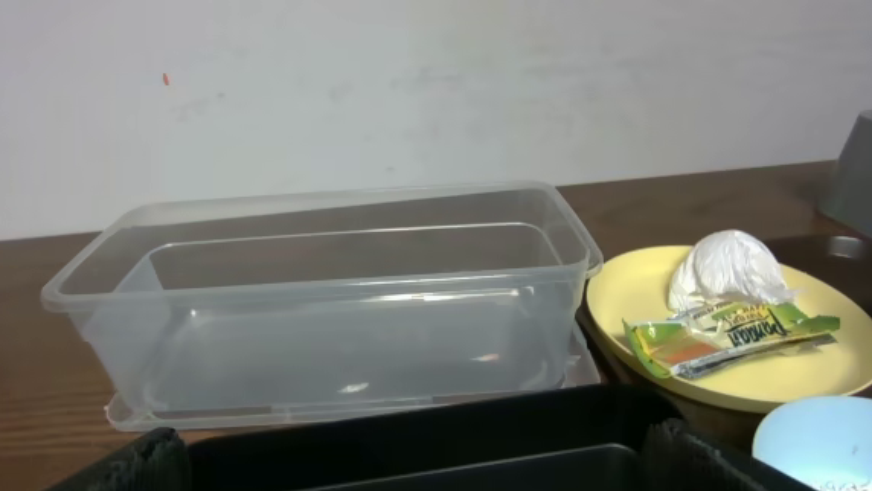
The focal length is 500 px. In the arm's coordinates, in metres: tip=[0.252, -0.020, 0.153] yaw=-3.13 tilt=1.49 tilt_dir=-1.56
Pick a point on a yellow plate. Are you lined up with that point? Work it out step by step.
Yellow plate: pixel (766, 381)
Spot straight below the gripper: below the image
Error right in the image ≈ 0.223 m
Error up in the image ≈ 0.170 m
Image right, in the arm's axes = (cos(yaw), sin(yaw)) = (cos(-3.13), sin(-3.13)) = (-1.000, -0.012)
Image up, in the arm's axes = (-sin(yaw), cos(yaw)) = (0.012, -1.000)
Move = error right × image right + error up × image up = 0.223 × (-1.000, -0.012) + 0.170 × (0.012, -1.000) = (-0.221, -0.173) m
New position = tip + move = (0.252, -0.020) + (-0.221, -0.173) = (0.031, -0.193) m
Length of the move = √((-0.221)² + (-0.173)²) = 0.281 m
Lined up (within 0.02 m)? 0.281 ≥ 0.02, so no
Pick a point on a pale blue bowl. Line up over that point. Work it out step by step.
Pale blue bowl: pixel (827, 435)
Spot straight below the gripper: below the image
Error right in the image ≈ 0.204 m
Error up in the image ≈ 0.104 m
Image right, in the arm's axes = (cos(yaw), sin(yaw)) = (cos(-3.13), sin(-3.13)) = (-1.000, -0.012)
Image up, in the arm's axes = (-sin(yaw), cos(yaw)) = (0.012, -1.000)
Move = error right × image right + error up × image up = 0.204 × (-1.000, -0.012) + 0.104 × (0.012, -1.000) = (-0.203, -0.106) m
New position = tip + move = (0.252, -0.020) + (-0.203, -0.106) = (0.049, -0.126) m
Length of the move = √((-0.203)² + (-0.106)²) = 0.229 m
Lined up before moving (within 0.02 m)? 0.229 ≥ 0.02, so no
